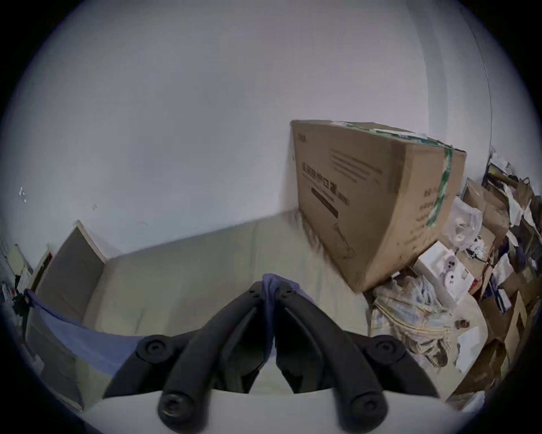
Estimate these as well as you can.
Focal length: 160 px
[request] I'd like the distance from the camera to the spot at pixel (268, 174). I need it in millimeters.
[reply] 823
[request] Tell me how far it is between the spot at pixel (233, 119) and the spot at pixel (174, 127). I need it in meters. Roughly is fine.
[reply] 0.27
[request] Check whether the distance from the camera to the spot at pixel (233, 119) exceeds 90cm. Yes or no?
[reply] No.
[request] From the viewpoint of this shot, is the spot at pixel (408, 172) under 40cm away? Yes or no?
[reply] Yes.
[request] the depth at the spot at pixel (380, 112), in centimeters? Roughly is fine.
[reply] 73
